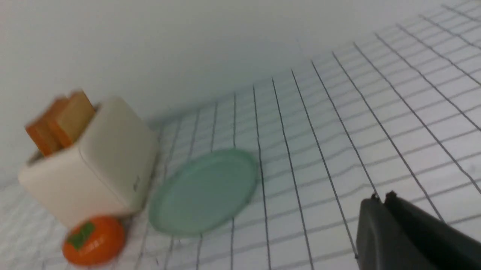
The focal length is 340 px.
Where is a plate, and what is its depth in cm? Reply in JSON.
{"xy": [203, 191], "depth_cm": 55.2}
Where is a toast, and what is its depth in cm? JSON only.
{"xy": [59, 120], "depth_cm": 49.6}
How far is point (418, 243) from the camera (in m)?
0.08
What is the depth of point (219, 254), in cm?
43.9
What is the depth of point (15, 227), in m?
0.75
